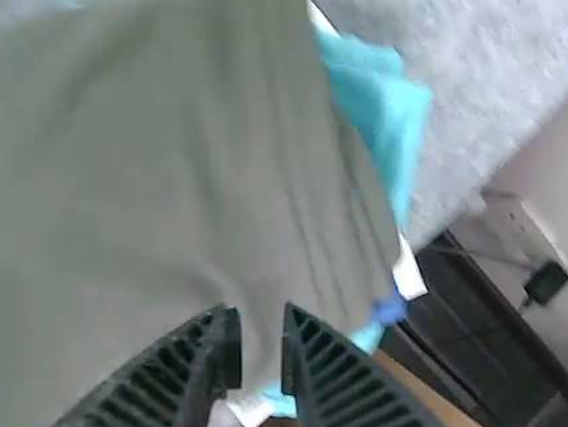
Would the spot at pixel <354, 159> be more than 0.37 metres from the camera in this shot? Write 1 for yes and 0 for no.
=> 0
Find the depth of the spot at pixel <519, 415>. In meters, please.
=> 1.180
How far is the spot at pixel <377, 177> from the spot at pixel <230, 421>, in meters?
=> 0.149
whats closer to the camera the spot at pixel <449, 90> or the spot at pixel <456, 340>
=> spot at pixel <449, 90>
When you look at this photo, can you tell me which of the two, the spot at pixel <377, 177> or the spot at pixel <464, 175>, is positioned farther away from the camera that took it?
=> spot at pixel <464, 175>
Checking: how far is the spot at pixel <230, 421> from my camera right now, in meters?
=> 0.305
Quick check: how far is the spot at pixel <464, 175> from the spot at pixel <354, 159>, in meters?
=> 0.095
